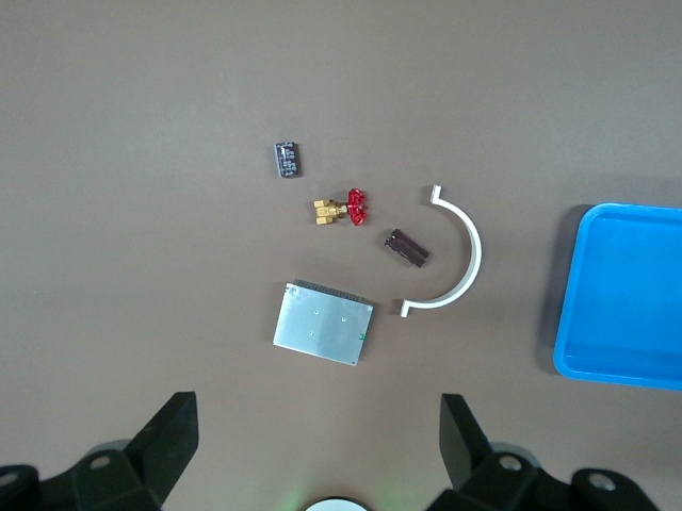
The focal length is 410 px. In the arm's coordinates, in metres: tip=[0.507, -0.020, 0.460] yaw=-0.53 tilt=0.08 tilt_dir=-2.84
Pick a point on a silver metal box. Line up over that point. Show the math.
Silver metal box: at (323, 322)
Spot straight below the gripper: (353, 256)
Gap right in the picture ≈ -0.045 m
Gap up in the picture ≈ -0.093 m
Picture right, in the arm's axes = (cos(yaw), sin(yaw)) = (cos(-0.53), sin(-0.53)) = (0.863, -0.506)
Picture up, in the arm's axes = (-sin(yaw), cos(yaw)) = (0.506, 0.863)
Move = gap right · picture right + gap up · picture up = -0.045 · (0.863, -0.506) + (-0.093) · (0.506, 0.863) = (-0.086, -0.057) m
Goal = tip + move = (0.507, -0.020) + (-0.086, -0.057) = (0.421, -0.077) m
Length of the move = √((-0.086)² + (-0.057)²) = 0.103 m
Lined up before the move (within 0.02 m)? 0.103 ≥ 0.02, so no
